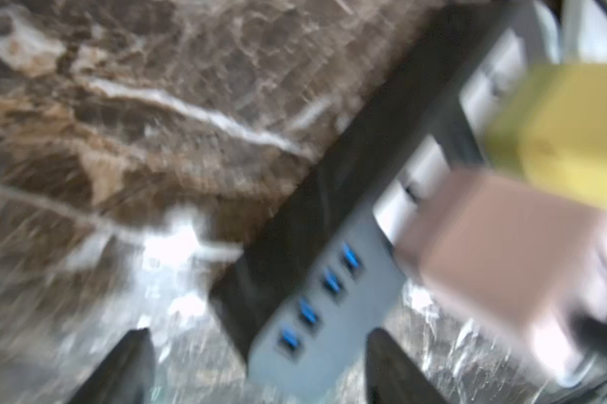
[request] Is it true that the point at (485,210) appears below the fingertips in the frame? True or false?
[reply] False.
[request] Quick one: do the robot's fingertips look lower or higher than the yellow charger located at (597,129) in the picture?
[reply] The robot's fingertips are lower in the picture.
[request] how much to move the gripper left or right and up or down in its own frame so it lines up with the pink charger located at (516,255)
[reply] It's 2.8 in right and 0.9 in up in the gripper's frame.
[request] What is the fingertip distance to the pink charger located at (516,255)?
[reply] 3.0 in from the fingertips.
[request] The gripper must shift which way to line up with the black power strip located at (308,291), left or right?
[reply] Right, judging by the image.
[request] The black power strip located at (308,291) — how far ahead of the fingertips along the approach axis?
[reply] Around 0.6 in forward.
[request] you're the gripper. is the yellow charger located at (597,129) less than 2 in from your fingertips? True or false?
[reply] false
